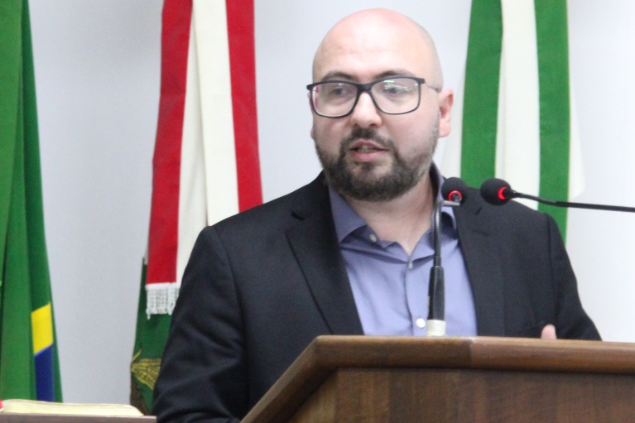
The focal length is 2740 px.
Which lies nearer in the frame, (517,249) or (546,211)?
(517,249)

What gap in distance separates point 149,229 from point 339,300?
6.26 feet

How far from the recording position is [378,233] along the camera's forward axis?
4.73 meters

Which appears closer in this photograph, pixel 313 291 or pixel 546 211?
pixel 313 291

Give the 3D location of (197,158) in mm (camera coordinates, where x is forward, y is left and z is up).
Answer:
(6225, 273, 121)

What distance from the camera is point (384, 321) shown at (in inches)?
176

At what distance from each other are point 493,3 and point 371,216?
1.67m

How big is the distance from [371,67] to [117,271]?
2.64 metres

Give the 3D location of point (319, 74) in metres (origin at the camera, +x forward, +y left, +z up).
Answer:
(4.72, 0.00, 0.24)

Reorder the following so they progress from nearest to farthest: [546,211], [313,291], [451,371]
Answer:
[451,371]
[313,291]
[546,211]

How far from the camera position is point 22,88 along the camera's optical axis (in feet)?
21.1

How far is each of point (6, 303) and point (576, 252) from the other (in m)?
1.48

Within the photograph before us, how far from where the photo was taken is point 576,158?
628 centimetres

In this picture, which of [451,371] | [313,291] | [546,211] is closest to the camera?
[451,371]

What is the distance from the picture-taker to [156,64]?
7191mm

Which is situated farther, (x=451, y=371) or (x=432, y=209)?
(x=432, y=209)

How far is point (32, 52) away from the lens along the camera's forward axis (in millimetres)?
6700

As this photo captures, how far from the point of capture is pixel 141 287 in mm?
6306

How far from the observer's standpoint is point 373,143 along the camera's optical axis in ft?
15.1

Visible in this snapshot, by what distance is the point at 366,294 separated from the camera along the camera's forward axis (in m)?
4.58

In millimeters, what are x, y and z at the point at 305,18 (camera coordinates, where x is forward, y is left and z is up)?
(7102, 30, 501)

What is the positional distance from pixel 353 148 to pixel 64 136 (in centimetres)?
274

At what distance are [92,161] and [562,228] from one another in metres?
1.65
